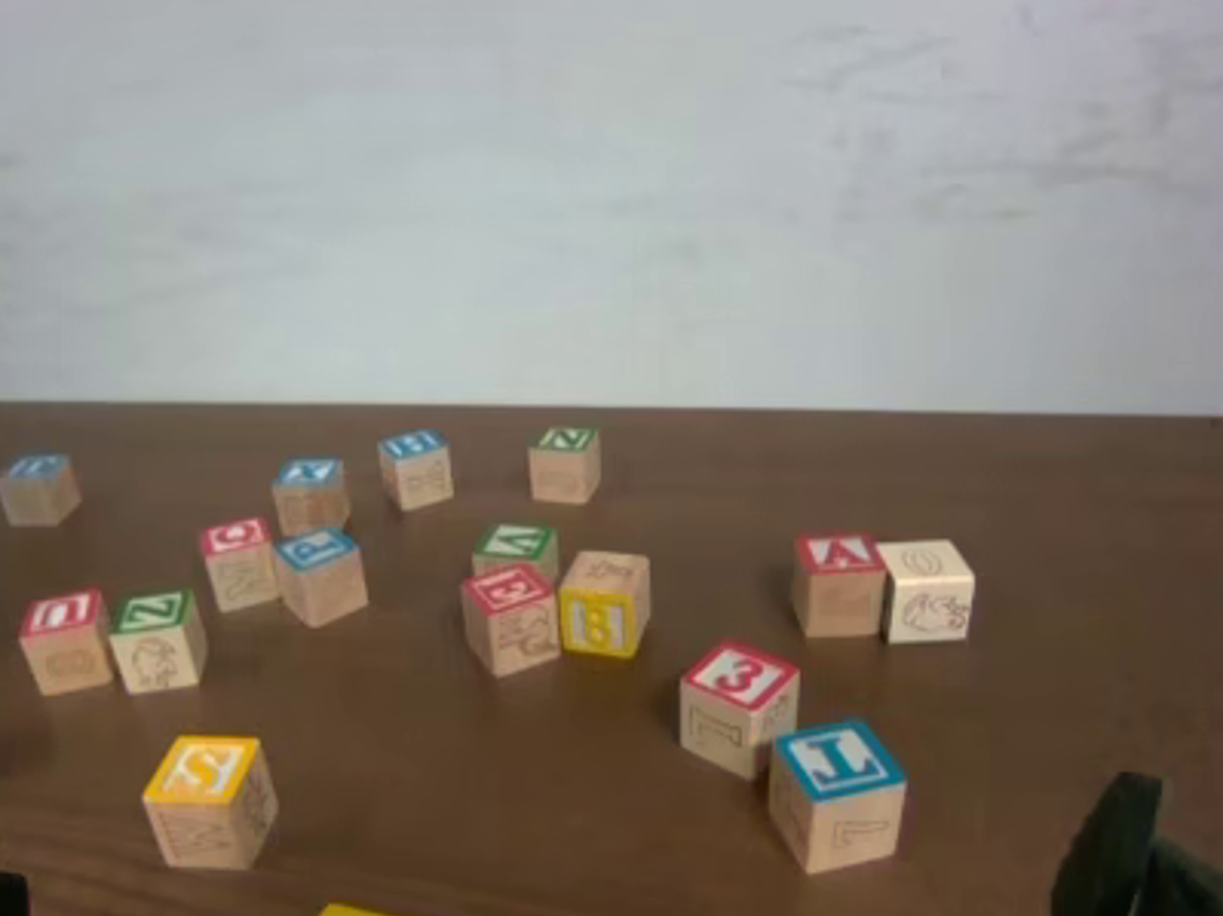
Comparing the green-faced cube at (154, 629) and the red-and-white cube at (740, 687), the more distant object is the green-faced cube.
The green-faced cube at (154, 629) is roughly 1.4 in across.
